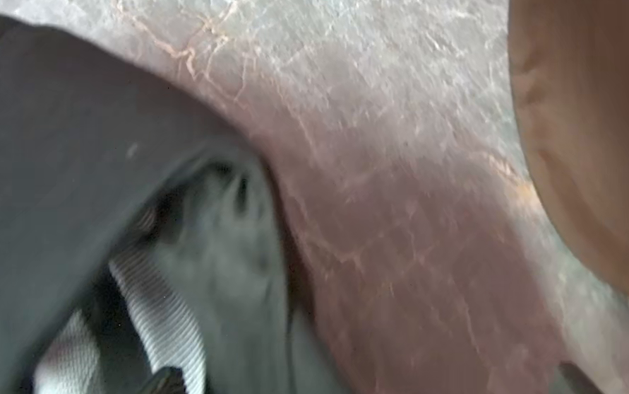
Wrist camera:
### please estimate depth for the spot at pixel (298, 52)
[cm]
Close to 20.0 centimeters.

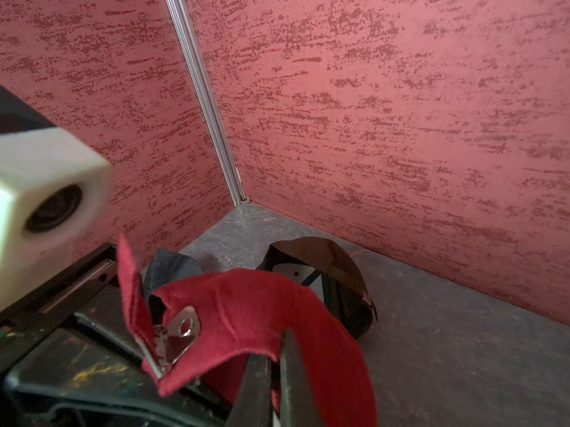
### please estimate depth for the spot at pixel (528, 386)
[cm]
Close to 34.4 centimeters.

